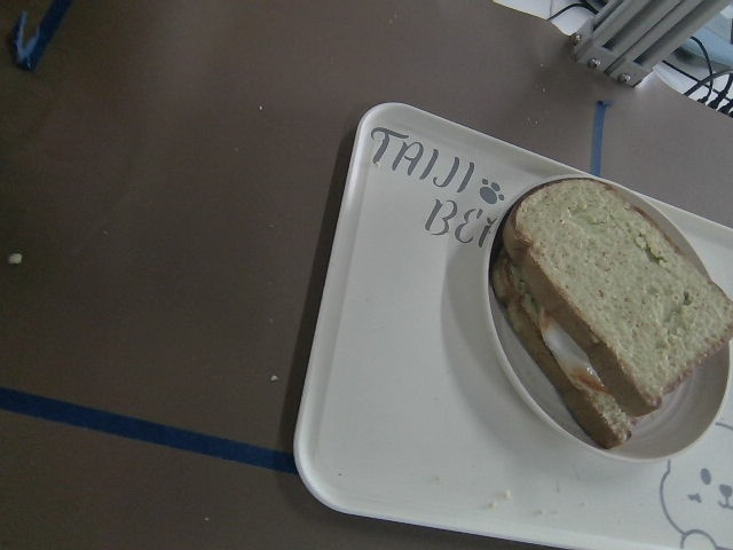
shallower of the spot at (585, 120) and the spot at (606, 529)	the spot at (606, 529)
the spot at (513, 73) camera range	0.44 meters
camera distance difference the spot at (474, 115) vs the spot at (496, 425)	0.08 meters
